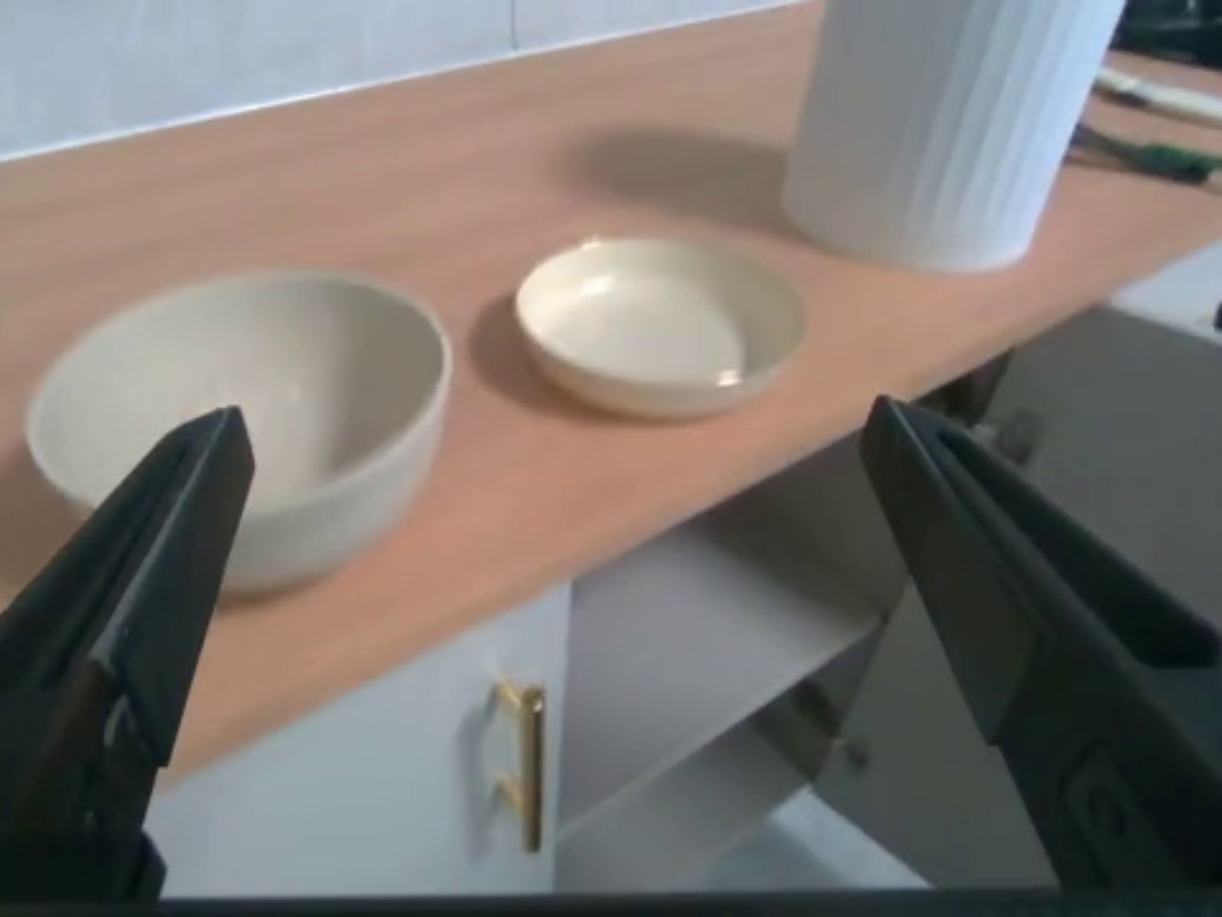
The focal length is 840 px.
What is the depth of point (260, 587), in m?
0.313
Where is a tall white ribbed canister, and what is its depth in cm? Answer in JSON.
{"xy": [950, 115], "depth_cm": 44.5}
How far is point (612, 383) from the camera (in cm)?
37.6
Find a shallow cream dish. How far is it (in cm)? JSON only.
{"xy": [658, 322], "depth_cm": 45.1}
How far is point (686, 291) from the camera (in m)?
0.468
